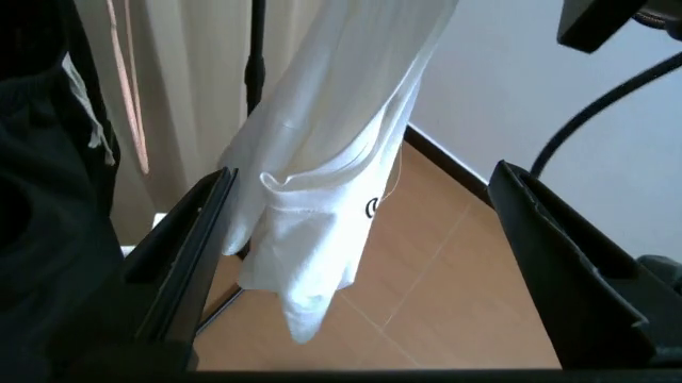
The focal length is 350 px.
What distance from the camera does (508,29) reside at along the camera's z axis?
3.885 ft

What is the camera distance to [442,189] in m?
1.639

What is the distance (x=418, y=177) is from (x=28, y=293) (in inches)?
59.26

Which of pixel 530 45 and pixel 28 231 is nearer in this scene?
pixel 28 231

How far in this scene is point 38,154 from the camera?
11.77 inches

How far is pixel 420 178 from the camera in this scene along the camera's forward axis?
5.419 feet

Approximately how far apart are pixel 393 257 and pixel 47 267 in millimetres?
1168

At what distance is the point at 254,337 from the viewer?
1093 millimetres

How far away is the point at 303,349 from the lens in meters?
1.101

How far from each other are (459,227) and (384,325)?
585 mm

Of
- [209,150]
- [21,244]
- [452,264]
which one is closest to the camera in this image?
[21,244]

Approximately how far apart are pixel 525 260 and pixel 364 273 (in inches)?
47.41

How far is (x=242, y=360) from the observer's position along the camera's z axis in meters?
1.048

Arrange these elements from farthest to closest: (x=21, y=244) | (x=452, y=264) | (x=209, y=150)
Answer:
(x=452, y=264)
(x=209, y=150)
(x=21, y=244)

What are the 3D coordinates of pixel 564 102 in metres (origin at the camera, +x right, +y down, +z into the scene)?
(0.784, -0.309, 1.192)

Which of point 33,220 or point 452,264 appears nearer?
point 33,220

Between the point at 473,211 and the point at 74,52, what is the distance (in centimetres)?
155.7

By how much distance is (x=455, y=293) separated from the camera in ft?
4.368

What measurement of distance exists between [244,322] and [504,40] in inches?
51.40

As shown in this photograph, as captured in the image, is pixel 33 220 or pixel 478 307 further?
pixel 478 307

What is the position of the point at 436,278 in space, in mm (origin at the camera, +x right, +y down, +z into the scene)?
(384, 338, 1352)

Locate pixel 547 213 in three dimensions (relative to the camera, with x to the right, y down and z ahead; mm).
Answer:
(76, 8, 125)

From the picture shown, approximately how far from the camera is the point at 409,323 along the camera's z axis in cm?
122.3
